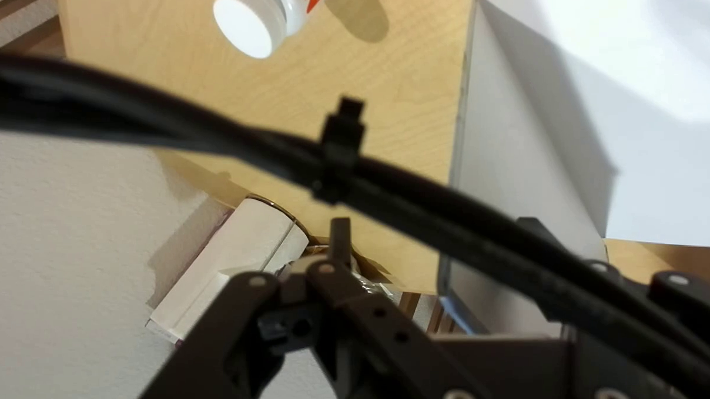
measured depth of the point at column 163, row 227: 1009 millimeters.
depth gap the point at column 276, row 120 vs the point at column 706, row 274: 178 millimeters.
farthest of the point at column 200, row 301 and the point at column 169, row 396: The point at column 200, row 301.
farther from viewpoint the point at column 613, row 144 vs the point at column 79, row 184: The point at column 79, row 184.
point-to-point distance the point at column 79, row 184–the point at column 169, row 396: 1020 millimeters.
